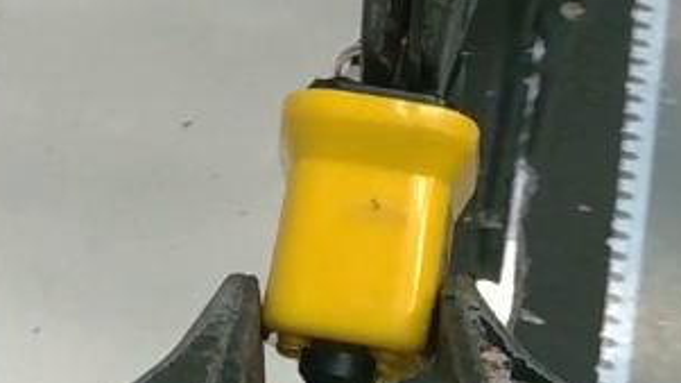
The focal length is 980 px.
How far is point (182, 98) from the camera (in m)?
0.510
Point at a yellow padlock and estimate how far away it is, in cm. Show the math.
Location: (381, 146)
Edges: (340, 342), (389, 93)
Apparent span = sqrt((389 - 340)**2 + (342 - 93)**2) = 254 px
Physical span ~ 3.3 cm
Depth = focal length * physical span / apparent span = 980 * 3.3 / 254 = 12.7 cm
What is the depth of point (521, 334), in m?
0.477
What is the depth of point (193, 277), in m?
0.481
